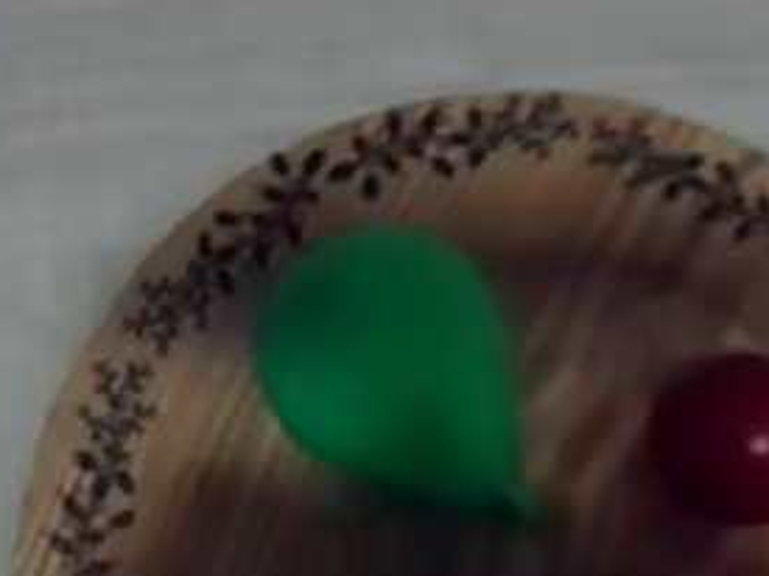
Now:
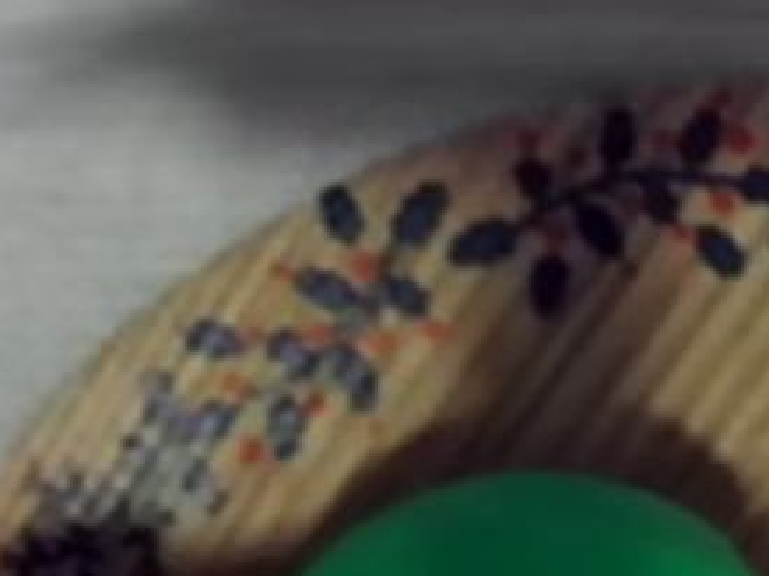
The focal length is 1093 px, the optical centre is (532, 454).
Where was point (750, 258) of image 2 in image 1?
[457, 169]
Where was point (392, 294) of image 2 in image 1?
[304, 195]
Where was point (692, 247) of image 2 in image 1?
[430, 166]
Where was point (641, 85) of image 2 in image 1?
[405, 104]
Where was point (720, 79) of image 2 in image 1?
[439, 98]
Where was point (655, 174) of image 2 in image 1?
[412, 138]
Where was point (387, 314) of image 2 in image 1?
[302, 203]
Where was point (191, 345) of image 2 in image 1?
[214, 221]
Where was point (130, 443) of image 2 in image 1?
[187, 266]
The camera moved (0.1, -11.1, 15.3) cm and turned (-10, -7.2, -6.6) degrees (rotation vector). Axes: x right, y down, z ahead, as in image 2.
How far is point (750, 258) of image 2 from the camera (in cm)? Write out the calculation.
Match in image 1: (457, 169)
Lens distortion: too large to triangulate
Depth ~ 13.8 cm
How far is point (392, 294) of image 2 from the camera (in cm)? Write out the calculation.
Match in image 1: (304, 195)
Lens distortion: too large to triangulate
Depth ~ 13.5 cm
